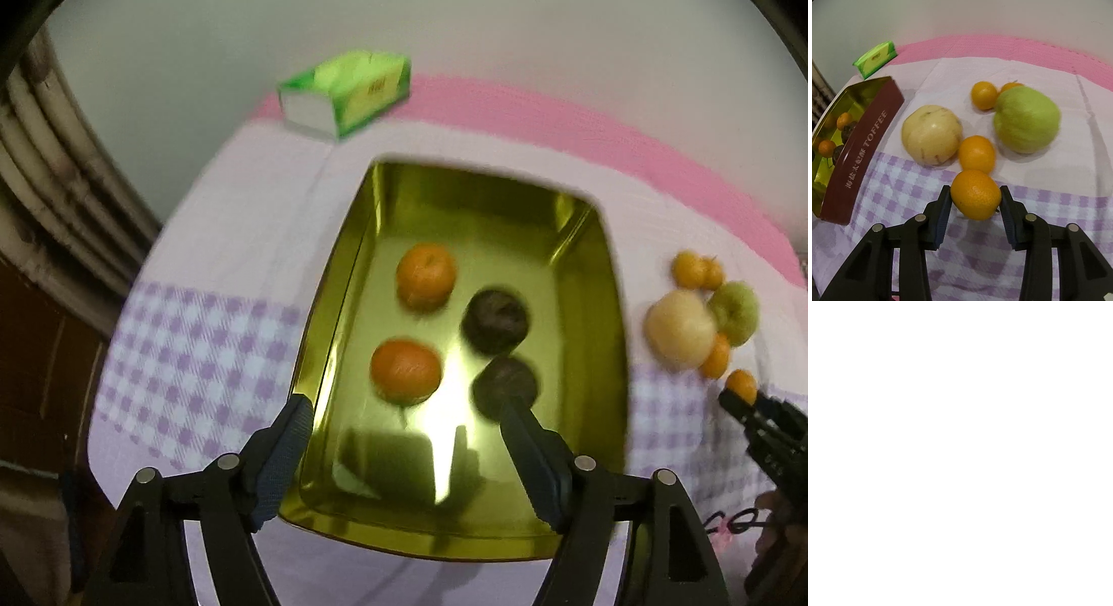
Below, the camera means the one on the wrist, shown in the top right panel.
What distance separates the green fruit at (1026, 119) from the pale yellow round fruit at (931, 132) (m)?
=> 0.080 metres
gripper aperture needed for the pale yellow round fruit at (931, 132) (m)?
=> 0.059 metres
